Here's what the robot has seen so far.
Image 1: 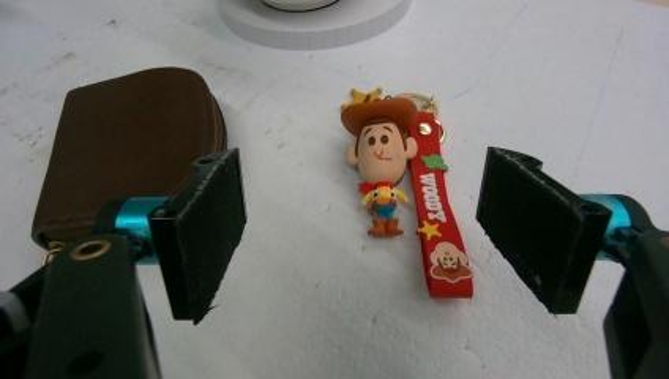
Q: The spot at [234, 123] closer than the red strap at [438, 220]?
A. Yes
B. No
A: B.
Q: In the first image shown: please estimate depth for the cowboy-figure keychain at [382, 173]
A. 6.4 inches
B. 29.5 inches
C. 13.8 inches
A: A.
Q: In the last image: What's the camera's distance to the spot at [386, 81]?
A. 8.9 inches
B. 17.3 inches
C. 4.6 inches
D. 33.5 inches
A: A.
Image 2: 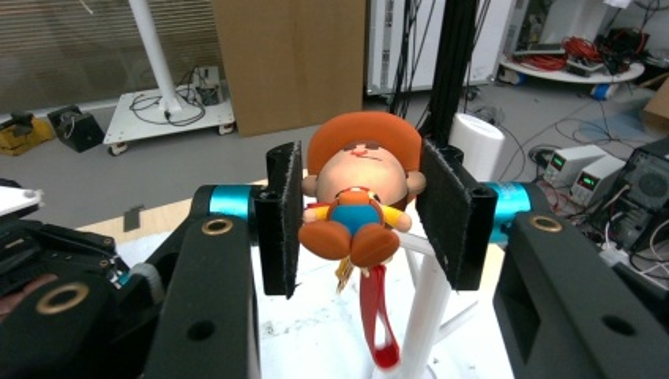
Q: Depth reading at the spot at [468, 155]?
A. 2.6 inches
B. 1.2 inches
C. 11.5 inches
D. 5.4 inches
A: D.
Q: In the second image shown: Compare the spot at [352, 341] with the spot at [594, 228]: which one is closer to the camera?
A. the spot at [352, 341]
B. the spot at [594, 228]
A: A.
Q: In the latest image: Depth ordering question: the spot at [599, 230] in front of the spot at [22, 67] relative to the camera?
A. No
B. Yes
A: B.
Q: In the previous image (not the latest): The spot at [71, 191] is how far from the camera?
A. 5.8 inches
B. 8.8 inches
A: A.
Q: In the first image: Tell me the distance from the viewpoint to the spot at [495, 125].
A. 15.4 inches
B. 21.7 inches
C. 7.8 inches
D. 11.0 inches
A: C.
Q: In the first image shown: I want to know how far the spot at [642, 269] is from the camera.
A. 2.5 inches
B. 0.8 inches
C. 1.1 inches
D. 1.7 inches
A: A.
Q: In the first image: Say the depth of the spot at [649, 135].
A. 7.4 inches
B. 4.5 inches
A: A.
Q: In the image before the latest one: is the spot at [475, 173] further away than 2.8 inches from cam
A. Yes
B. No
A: A.
